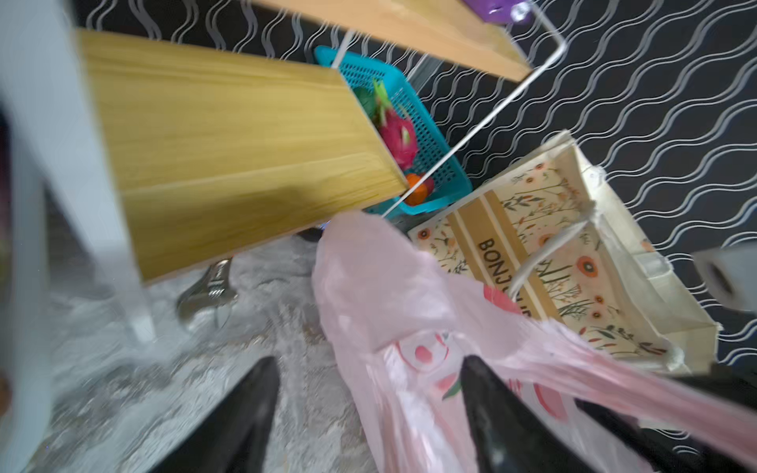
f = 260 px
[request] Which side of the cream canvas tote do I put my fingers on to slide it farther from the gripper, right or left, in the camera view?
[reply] left
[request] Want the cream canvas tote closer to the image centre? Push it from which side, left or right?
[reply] right
